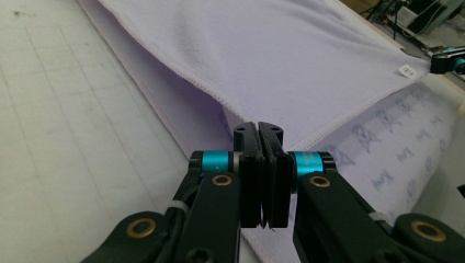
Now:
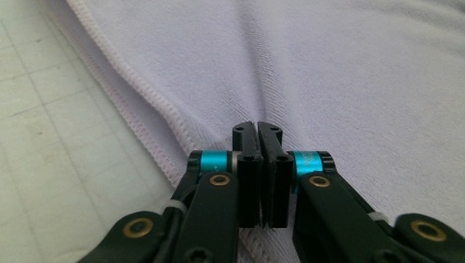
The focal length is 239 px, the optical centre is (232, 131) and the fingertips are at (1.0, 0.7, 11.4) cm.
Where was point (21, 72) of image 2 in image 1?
[75, 65]
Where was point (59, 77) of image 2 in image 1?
[103, 72]
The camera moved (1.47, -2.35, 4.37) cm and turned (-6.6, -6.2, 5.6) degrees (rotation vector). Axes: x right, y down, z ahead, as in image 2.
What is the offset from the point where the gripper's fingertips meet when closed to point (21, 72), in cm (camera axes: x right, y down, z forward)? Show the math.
Same point in image 1: (75, 65)
Lens distortion: small
Corrected for the turn = (75, 65) rotated by (6.6, 6.2, -5.6) degrees = (98, 54)
Parallax in x = 98 - 21 = 77 px
Pixels from centre = 98 - 232 = -134 px
Depth = (focal length · move right - pixels from centre · move ahead) / parallax = (239 · 1.47 - (-134) · 4.37) / 77 = (351.33 - (-585.58)) / 77 = 936.91 / 77 = 12.2 cm
Right of the camera = (x - centre x) · depth / focal length = (21 - 232) · 12.2 / 239 = -10.8 cm
Down from the camera = (y - centre y) · depth / focal length = (72 - 131) · 12.2 / 239 = -3.0 cm
From the fingertips = (right, down, depth) - fingertips = (-10.8, -3.0, 12.2) - (1.0, 0.7, 11.4) = (-11.8, -3.7, 0.8) cm
Would the fingertips close on that exact spot? no
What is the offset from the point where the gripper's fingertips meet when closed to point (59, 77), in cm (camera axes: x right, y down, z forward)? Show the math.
Same point in image 1: (103, 72)
Lens distortion: small
Corrected for the turn = (103, 72) rotated by (6.6, 6.2, -5.6) degrees = (125, 57)
Parallax in x = 125 - 59 = 66 px
Pixels from centre = 125 - 232 = -107 px
Depth = (focal length · move right - pixels from centre · move ahead) / parallax = (239 · 1.47 - (-107) · 4.37) / 66 = (351.33 - (-467.59)) / 66 = 818.92 / 66 = 12.4 cm
Right of the camera ≈ -9.1 cm
Down from the camera ≈ -2.9 cm
From the fingertips = (right, down, depth) - fingertips = (-9.1, -2.9, 12.4) - (1.0, 0.7, 11.4) = (-10.1, -3.6, 1.0) cm
Would the fingertips close on that exact spot? no
